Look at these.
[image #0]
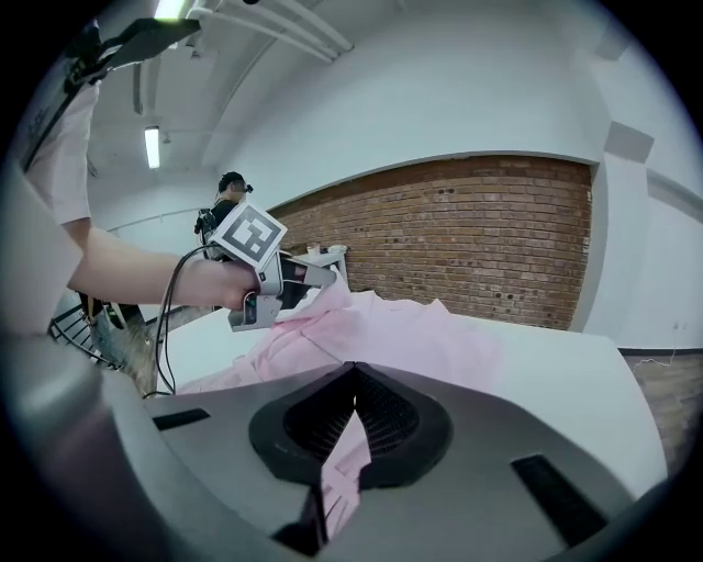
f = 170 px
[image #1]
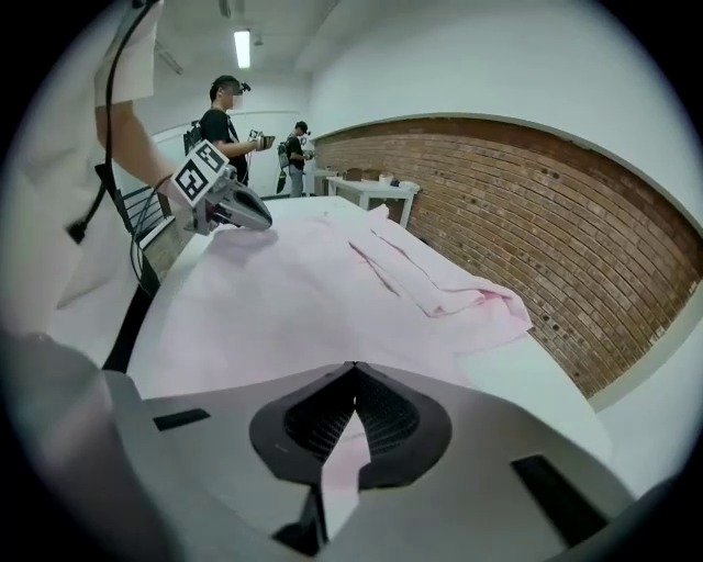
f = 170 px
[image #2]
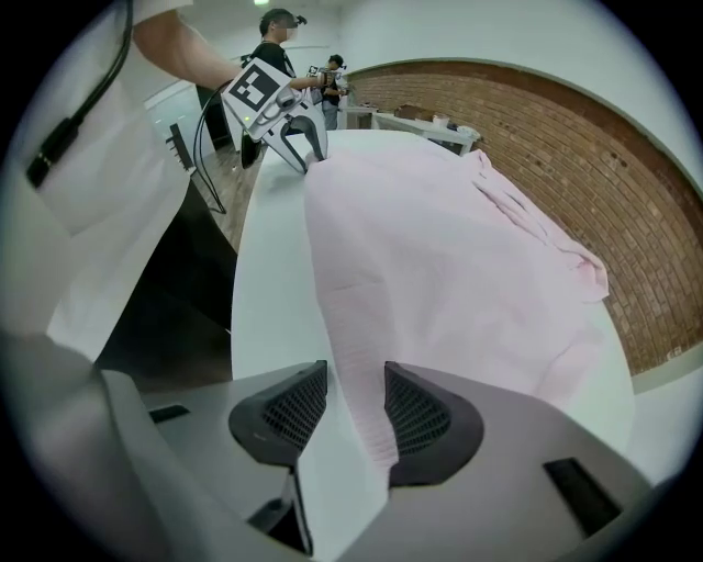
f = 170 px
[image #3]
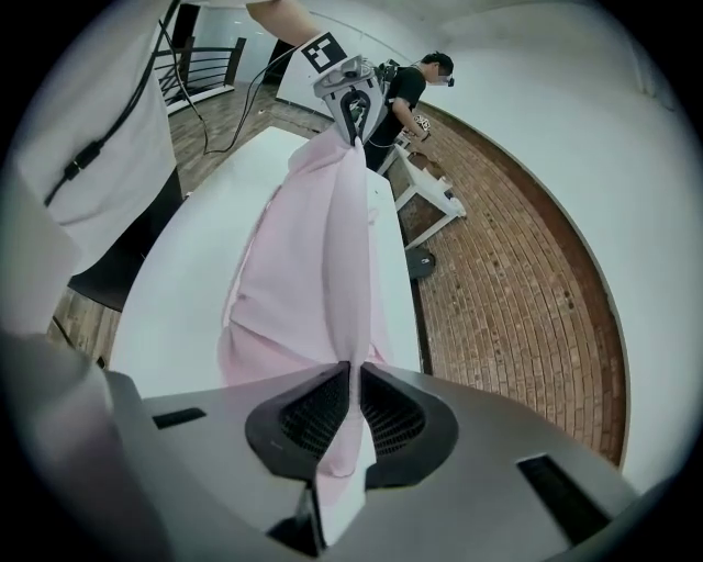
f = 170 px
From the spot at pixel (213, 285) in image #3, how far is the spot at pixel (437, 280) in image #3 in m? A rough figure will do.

1.55

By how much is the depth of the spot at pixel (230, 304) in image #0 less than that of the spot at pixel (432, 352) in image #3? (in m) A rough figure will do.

1.11

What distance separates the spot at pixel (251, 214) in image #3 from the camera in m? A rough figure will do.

0.30

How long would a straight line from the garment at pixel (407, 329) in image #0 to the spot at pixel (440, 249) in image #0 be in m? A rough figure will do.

1.06

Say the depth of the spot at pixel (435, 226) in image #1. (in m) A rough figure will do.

1.32

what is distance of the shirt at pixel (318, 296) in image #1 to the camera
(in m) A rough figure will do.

0.22

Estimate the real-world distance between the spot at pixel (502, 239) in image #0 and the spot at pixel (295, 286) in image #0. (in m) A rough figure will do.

1.32

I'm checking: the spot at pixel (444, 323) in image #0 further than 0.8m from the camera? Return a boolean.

False

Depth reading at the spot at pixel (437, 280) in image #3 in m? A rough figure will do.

1.42

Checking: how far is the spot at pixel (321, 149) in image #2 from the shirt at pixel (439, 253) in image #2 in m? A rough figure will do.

0.26

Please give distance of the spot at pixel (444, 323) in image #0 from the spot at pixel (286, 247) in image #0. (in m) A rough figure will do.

2.36

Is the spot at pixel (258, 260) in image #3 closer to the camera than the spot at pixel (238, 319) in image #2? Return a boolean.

False

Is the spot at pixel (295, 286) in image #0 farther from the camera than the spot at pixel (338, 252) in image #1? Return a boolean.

False

